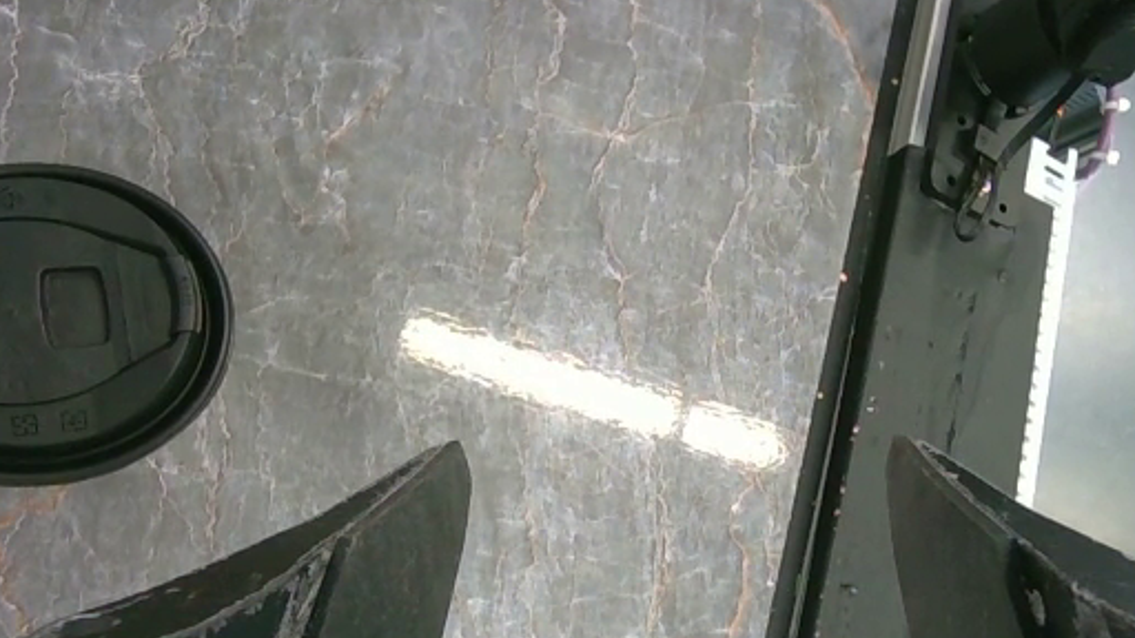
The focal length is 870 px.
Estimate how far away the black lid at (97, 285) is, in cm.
23.6
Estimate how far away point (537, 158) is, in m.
0.399
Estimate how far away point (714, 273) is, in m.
0.431
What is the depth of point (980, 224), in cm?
50.1
